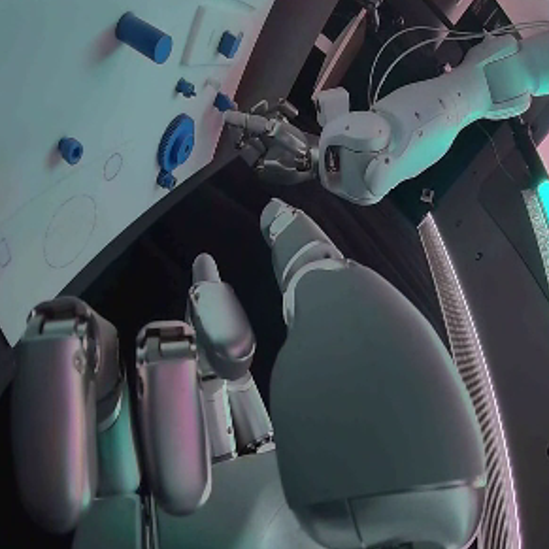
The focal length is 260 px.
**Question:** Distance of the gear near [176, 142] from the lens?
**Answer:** 27.4cm.

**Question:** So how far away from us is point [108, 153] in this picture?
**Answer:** 19.0cm.

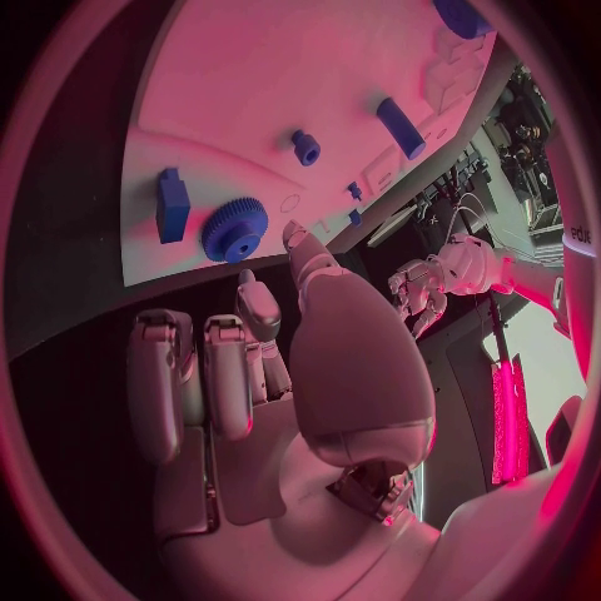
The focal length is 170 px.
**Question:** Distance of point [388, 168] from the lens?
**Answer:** 18.6cm.

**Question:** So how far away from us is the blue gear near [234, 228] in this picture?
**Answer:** 12.1cm.

